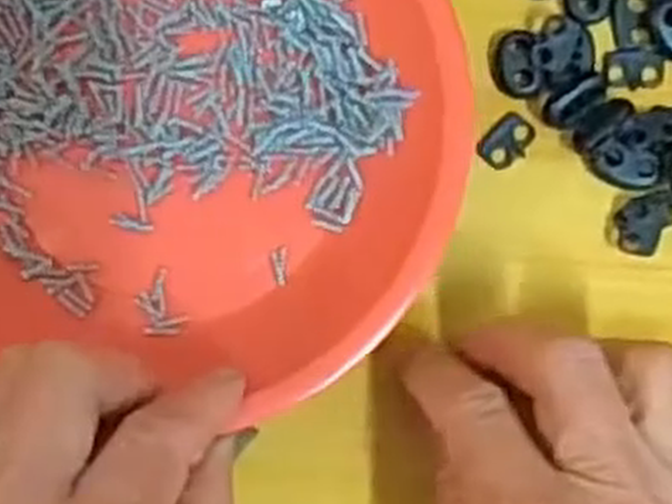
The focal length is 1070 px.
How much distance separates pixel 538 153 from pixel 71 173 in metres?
0.154

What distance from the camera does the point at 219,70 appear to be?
14.06 inches

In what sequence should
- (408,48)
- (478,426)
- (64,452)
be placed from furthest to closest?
(408,48)
(478,426)
(64,452)

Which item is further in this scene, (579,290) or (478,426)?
(579,290)

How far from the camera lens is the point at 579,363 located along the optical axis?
299 mm

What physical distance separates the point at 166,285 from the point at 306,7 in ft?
0.337

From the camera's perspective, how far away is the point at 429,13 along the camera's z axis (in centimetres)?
33.6

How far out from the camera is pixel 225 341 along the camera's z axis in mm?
347

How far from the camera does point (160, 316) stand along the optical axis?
349 millimetres

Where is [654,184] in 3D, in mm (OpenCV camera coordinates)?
(98, -21, 353)

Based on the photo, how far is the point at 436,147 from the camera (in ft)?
1.096

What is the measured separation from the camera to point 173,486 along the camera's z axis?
281 mm

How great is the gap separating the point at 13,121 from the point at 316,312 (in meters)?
0.121

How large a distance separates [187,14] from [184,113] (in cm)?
3.4

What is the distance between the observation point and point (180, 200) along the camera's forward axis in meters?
0.354

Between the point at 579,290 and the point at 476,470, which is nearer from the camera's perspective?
the point at 476,470

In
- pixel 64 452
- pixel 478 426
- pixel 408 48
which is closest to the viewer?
pixel 64 452

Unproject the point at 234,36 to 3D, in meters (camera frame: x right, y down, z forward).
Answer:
(-0.034, -0.072, 0.358)

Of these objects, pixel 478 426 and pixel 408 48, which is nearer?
pixel 478 426

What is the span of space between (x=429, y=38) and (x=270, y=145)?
6.0 cm

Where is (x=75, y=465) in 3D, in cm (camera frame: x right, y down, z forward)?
(-6.8, 5.6, 27.3)

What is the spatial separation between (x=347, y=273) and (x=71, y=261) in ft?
0.304

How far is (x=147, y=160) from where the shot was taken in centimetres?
35.4
